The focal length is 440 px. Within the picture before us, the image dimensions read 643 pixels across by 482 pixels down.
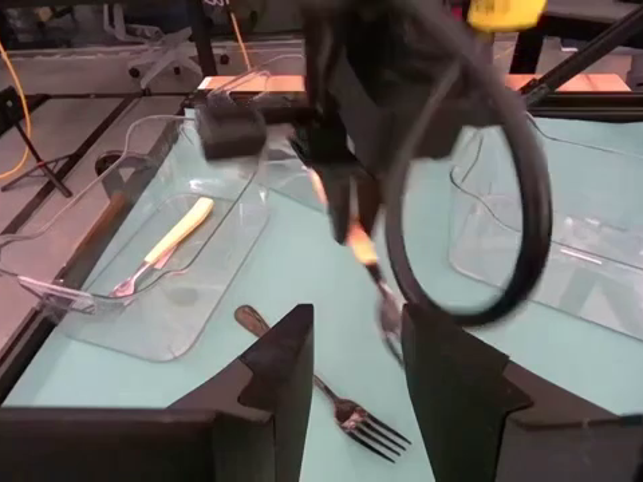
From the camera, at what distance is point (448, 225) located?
49.6 cm

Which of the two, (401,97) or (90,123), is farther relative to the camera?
(90,123)

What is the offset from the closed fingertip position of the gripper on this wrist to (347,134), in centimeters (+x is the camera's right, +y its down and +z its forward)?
(0.4, -7.4, 11.1)

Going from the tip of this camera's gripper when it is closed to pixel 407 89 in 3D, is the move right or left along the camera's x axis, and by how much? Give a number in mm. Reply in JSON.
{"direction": "right", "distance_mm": 28}

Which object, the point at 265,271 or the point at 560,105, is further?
the point at 560,105

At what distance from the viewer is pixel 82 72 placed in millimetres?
3040

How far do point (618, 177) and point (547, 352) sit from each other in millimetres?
233

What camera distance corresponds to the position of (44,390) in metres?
0.373

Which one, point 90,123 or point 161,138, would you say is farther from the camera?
point 90,123

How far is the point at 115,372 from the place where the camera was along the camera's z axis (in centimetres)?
38.2

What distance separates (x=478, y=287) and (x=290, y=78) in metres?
0.523

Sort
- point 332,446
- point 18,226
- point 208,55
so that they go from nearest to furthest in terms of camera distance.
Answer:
point 332,446 < point 18,226 < point 208,55

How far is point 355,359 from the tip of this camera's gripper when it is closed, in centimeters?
28.7

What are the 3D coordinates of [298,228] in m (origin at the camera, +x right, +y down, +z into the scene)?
(-0.028, -0.015, 0.508)

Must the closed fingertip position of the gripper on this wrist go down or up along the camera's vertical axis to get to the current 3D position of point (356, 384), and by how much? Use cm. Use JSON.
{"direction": "down", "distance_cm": 10.2}

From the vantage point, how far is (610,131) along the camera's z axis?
60.8cm

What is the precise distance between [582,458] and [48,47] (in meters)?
4.305

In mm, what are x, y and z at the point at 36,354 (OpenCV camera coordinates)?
(-268, 107, 400)

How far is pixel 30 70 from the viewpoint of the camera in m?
3.136

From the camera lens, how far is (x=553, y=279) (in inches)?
15.09

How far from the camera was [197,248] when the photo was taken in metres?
0.490

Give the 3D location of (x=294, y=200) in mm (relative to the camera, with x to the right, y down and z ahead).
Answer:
(-35, -51, 546)

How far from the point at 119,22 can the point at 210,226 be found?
2.572 meters

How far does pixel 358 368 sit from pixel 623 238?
1.074 ft

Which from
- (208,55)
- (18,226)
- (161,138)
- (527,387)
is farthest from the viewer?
(208,55)

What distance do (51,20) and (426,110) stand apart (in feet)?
14.138

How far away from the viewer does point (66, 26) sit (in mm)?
3395
